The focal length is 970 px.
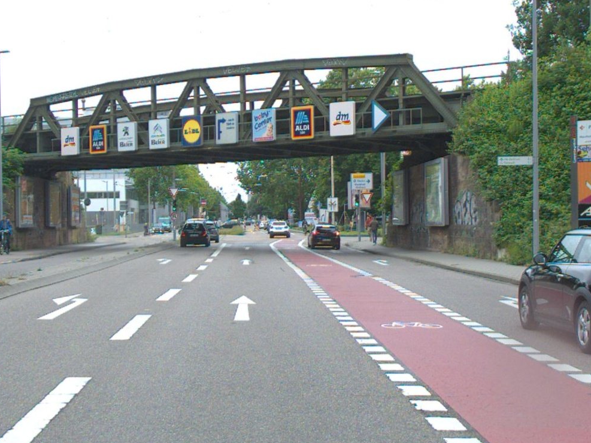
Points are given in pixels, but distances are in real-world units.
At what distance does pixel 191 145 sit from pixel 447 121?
14031mm

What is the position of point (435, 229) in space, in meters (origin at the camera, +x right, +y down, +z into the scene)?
(6.41, 0.35, 44.48)

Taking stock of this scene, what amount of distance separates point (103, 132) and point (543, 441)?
1887 inches

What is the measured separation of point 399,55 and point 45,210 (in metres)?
28.9

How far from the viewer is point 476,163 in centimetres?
3716

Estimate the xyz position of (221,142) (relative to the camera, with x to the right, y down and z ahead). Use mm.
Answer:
(-3698, -3766, 48407)

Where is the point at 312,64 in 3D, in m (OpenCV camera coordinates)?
(0.81, -7.07, 45.88)

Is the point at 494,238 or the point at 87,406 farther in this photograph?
the point at 494,238

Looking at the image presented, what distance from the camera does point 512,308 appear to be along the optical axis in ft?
55.3

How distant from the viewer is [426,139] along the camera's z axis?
155ft

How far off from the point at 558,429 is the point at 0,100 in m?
47.0

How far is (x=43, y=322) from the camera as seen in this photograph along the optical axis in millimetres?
14268

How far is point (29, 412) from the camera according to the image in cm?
756

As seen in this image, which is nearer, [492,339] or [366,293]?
[492,339]

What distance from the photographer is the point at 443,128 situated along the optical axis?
1670 inches

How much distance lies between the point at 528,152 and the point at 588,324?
83.0 ft

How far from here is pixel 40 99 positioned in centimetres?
5551

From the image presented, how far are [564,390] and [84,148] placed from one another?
47704 millimetres

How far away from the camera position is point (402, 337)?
12.6 metres

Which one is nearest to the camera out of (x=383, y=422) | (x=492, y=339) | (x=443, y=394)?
(x=383, y=422)

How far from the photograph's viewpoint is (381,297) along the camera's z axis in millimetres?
19142

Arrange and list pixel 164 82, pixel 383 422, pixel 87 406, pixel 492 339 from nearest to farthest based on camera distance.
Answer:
pixel 383 422 → pixel 87 406 → pixel 492 339 → pixel 164 82

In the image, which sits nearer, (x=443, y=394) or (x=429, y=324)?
(x=443, y=394)
